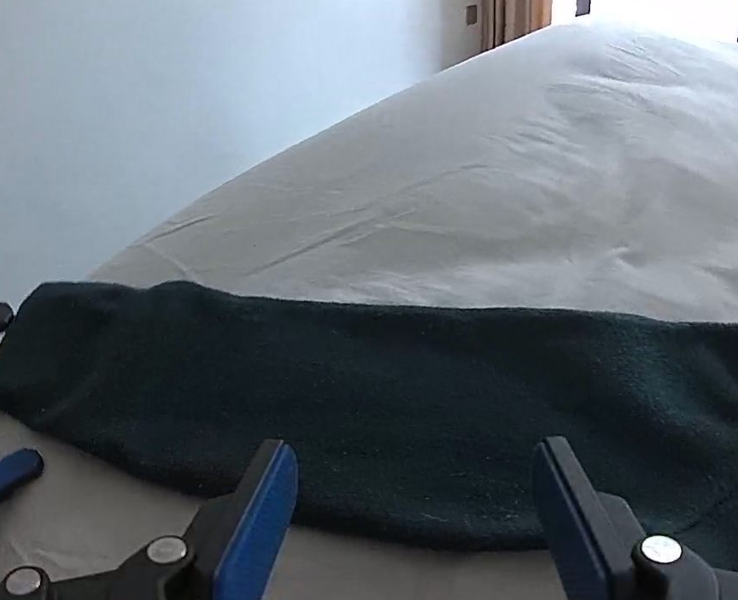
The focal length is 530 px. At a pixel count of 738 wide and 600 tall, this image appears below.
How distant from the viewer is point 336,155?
406 mm

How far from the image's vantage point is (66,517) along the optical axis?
18.3 centimetres

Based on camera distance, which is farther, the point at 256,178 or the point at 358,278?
the point at 256,178

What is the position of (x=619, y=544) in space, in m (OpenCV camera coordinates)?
(0.042, 0.042, 0.075)

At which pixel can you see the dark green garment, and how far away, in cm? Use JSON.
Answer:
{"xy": [414, 396], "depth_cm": 22.9}

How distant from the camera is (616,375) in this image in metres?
0.226

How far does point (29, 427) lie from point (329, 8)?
4.808 ft

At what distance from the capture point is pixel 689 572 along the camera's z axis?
63 millimetres

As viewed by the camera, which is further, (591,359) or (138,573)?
(591,359)

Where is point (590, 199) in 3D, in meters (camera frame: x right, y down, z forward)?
(0.160, -0.074, 0.352)

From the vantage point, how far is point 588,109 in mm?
492

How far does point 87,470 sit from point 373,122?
1.212 feet

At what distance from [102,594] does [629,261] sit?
0.317m

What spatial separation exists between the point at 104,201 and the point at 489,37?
1803 millimetres

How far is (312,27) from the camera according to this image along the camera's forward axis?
1346mm

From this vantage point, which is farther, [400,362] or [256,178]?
[256,178]

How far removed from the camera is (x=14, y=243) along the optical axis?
2.888 ft

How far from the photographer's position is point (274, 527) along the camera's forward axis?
0.099m
